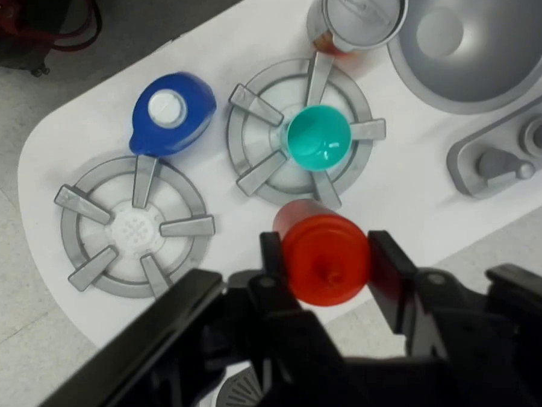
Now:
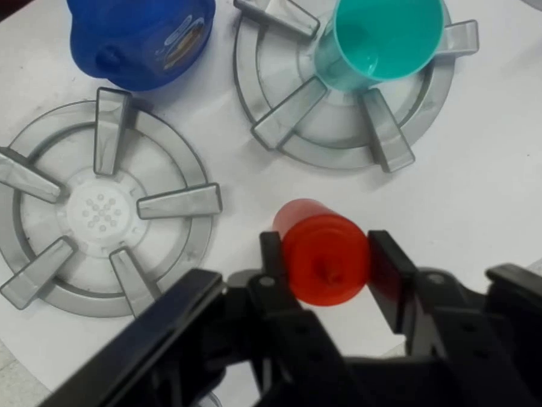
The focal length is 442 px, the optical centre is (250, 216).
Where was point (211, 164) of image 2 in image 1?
[208, 200]
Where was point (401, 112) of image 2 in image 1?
[335, 173]
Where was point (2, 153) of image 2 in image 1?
[73, 191]
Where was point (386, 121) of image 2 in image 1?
[323, 179]
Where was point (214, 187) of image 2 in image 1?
[210, 218]
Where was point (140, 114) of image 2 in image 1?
[163, 167]
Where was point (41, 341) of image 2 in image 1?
[89, 312]
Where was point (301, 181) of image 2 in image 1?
[269, 213]
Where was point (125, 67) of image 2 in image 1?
[160, 150]
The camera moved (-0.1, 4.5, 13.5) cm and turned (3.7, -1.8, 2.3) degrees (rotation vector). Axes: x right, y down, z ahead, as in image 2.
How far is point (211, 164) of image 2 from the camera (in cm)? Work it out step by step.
Same point in image 1: (208, 200)
Lens distortion: small
Corrected for the turn = (208, 200) rotated by (-3.7, 1.8, -2.3) degrees = (222, 230)
Shift in y = 230 - 164 = 66 px
Pixels from centre = 230 - 216 = 14 px
Depth = (focal length * move down - pixels from centre * move ahead) / shift = (442 * 4.5 - 14 * 13.5) / 66 = (1989 - 189) / 66 = 1800 / 66 = 27.3 cm
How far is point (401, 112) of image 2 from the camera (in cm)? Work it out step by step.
Same point in image 1: (335, 173)
Lens distortion: small
Corrected for the turn = (335, 173) rotated by (-3.7, 1.8, -2.3) degrees = (348, 198)
Shift in y = 198 - 112 = 86 px
Pixels from centre = 198 - 216 = -18 px
Depth = (focal length * move down - pixels from centre * move ahead) / shift = (442 * 4.5 - (-18) * 13.5) / 86 = (1989 - (-243)) / 86 = 2232 / 86 = 26.0 cm
